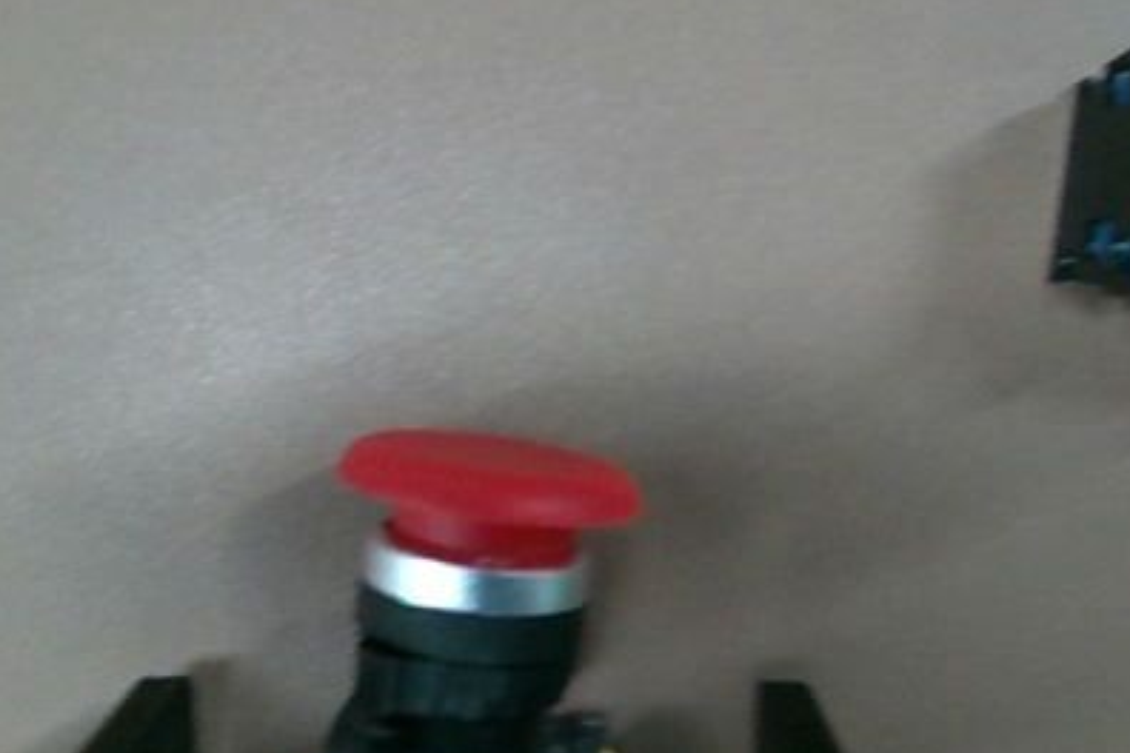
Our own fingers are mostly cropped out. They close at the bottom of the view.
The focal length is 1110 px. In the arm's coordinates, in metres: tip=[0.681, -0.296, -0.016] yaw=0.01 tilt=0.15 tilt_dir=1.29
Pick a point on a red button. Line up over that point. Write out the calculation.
Red button: at (483, 646)
Spot straight below the gripper: (475, 718)
Error right in the image ~ 0.002 m
Error up in the image ~ 0.019 m
Image right, in the arm's axes = (cos(yaw), sin(yaw)) = (cos(0.01), sin(0.01)) = (1.000, 0.010)
Image up, in the arm's axes = (-sin(yaw), cos(yaw)) = (-0.010, 1.000)
Move = error right * image right + error up * image up = 0.002 * (1.000, 0.010) + 0.019 * (-0.010, 1.000) = (0.002, 0.019) m
New position = tip + move = (0.681, -0.296) + (0.002, 0.019) = (0.683, -0.277) m
Distance to move = sqrt(0.002**2 + 0.019**2) = 0.019 m
Lined up before the move (within 0.02 m)? 0.019 < 0.02, so yes
